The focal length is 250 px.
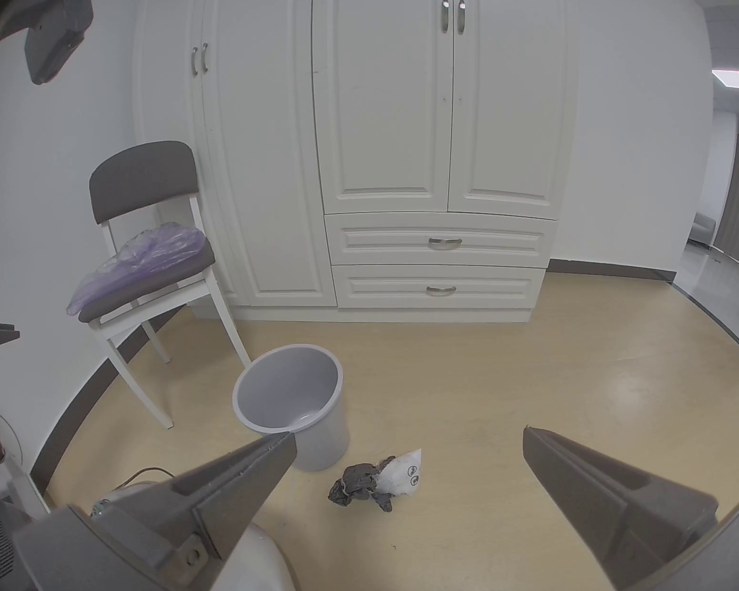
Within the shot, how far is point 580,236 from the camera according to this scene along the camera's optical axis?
45.73 inches

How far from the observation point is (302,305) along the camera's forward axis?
3.304 feet

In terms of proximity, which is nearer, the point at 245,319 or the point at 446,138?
the point at 446,138

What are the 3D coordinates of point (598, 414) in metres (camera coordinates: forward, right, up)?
(0.497, 0.676, -0.353)

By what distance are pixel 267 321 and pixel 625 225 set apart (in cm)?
214.9

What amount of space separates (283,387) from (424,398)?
15.33 inches

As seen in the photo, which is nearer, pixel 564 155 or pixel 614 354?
pixel 564 155

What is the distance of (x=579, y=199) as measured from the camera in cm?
106.1

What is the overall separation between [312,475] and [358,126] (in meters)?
0.93

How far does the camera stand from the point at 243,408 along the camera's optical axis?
0.44m

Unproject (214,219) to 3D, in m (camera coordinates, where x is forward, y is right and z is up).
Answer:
(0.857, -0.591, 0.288)

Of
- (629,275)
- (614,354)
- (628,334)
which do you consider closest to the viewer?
(614,354)

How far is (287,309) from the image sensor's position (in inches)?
40.94

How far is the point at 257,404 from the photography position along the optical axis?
50.9 centimetres

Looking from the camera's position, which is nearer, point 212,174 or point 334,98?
point 334,98

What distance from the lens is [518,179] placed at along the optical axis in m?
0.65

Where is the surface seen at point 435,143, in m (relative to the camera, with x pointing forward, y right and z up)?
(0.642, 0.180, 0.446)

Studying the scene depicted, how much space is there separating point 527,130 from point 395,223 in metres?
0.50

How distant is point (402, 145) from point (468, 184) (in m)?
0.23

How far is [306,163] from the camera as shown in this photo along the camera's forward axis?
72.2 cm

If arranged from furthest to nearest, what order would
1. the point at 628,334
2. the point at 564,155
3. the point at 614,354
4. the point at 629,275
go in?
the point at 629,275 → the point at 628,334 → the point at 614,354 → the point at 564,155

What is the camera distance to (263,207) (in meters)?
0.81

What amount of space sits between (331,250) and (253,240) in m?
0.30
